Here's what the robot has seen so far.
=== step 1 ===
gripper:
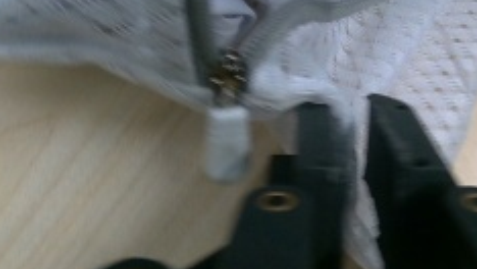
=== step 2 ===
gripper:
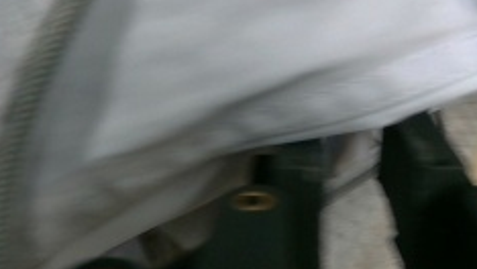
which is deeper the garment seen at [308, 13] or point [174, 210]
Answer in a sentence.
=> That's point [174, 210].
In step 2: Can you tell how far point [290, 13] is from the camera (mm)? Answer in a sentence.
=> I'd say 89 millimeters.
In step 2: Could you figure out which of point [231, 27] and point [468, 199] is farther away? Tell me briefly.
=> Probably point [231, 27].
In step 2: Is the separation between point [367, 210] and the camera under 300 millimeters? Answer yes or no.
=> yes
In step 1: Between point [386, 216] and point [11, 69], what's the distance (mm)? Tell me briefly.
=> Around 110 millimeters, point to point.
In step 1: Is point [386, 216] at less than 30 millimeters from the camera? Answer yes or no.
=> no
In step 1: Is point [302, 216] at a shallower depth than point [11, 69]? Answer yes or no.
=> yes
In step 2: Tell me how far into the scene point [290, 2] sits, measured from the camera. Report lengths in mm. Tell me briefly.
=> About 89 millimeters from the camera.
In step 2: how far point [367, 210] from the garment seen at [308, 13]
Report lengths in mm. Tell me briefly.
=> Somewhere around 81 millimeters.
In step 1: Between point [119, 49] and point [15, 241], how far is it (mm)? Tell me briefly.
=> Approximately 61 millimeters.
